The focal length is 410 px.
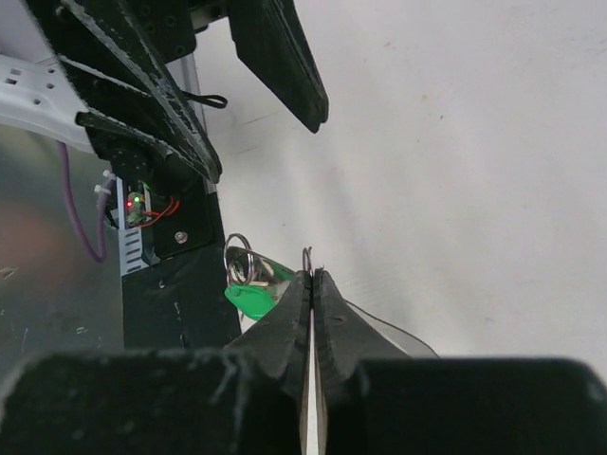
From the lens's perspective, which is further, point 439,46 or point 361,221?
point 439,46

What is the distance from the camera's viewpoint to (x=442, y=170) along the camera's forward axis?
1.416ft

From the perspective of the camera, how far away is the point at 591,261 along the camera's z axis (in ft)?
1.194

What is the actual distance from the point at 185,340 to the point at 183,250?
98 millimetres

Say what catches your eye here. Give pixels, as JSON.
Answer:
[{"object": "green tag", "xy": [248, 300]}]

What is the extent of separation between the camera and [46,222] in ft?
1.708

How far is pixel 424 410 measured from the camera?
30 millimetres

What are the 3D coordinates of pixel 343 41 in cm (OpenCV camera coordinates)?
(5.3, -24.4, 53.6)

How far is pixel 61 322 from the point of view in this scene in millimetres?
458

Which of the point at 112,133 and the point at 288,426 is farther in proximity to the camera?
the point at 112,133

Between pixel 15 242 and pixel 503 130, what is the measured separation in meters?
0.594

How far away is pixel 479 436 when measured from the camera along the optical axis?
29 millimetres

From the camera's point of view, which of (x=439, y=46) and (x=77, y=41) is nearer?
(x=77, y=41)

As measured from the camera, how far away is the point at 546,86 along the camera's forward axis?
445 mm

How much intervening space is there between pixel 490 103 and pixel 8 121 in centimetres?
48.2

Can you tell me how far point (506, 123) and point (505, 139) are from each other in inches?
0.82

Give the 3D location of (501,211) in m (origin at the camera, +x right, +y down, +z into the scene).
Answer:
(0.197, -0.016, 0.400)

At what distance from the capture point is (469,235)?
0.397 meters
